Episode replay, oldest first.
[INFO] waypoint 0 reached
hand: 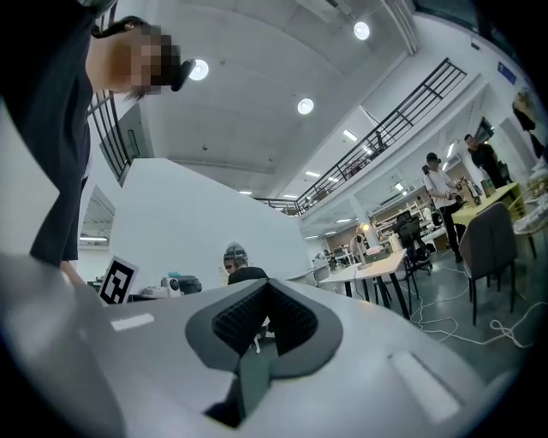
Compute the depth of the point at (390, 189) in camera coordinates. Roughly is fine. 3.8 metres
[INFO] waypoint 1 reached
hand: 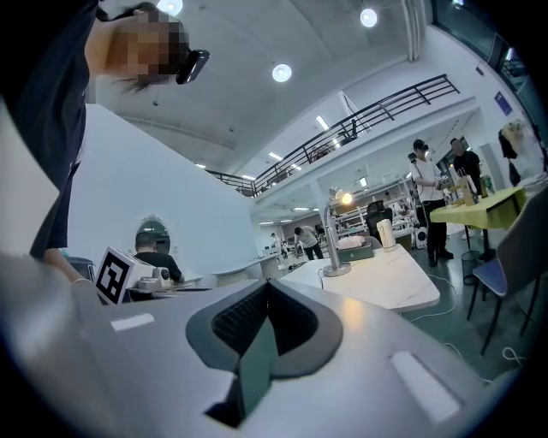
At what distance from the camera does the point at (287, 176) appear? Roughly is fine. 4.6 metres
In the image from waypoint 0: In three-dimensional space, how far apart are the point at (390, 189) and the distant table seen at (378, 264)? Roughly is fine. 4.8 metres
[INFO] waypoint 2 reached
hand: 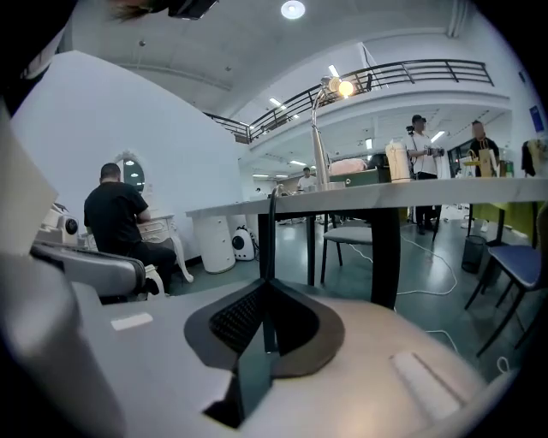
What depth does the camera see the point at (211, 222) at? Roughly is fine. 1.3 metres
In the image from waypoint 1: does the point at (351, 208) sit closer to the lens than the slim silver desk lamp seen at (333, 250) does no
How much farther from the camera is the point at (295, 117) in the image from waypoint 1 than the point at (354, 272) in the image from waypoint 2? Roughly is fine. 2.8 metres
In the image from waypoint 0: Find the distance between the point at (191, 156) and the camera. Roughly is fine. 5.0 metres
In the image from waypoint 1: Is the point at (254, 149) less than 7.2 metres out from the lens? yes
